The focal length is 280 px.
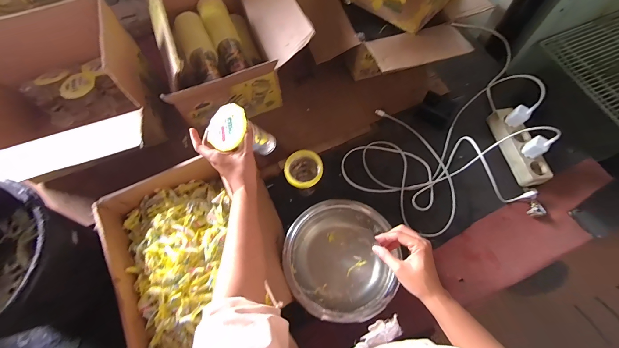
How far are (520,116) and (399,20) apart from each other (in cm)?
36.8

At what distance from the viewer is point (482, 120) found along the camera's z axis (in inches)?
30.08

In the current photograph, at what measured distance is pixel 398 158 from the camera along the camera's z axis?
700mm

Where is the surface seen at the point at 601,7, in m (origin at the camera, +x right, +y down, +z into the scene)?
(0.912, -0.522, 0.876)

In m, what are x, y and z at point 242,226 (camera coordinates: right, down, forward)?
(-0.097, 0.077, 0.406)

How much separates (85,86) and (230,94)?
34.1 centimetres

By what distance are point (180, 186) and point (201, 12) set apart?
0.479 meters

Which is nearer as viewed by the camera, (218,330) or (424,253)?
(218,330)

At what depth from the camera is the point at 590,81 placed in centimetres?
82.9

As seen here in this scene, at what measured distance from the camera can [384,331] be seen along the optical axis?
18.01 inches

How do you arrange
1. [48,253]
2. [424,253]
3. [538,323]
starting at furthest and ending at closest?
1. [538,323]
2. [48,253]
3. [424,253]

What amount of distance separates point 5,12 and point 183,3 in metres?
0.536

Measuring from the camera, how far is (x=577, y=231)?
0.623m

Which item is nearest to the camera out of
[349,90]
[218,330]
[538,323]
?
[218,330]

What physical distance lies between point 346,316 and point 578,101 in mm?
928

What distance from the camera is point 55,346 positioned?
1.833ft

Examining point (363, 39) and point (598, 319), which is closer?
point (363, 39)

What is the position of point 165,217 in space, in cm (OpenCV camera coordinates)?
(-27.8, 8.4, 54.3)

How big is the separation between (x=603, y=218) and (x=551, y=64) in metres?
0.490

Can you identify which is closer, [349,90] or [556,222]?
[556,222]

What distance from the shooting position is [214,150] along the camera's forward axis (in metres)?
0.444

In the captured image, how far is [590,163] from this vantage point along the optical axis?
68.5 cm

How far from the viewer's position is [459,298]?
0.568 m
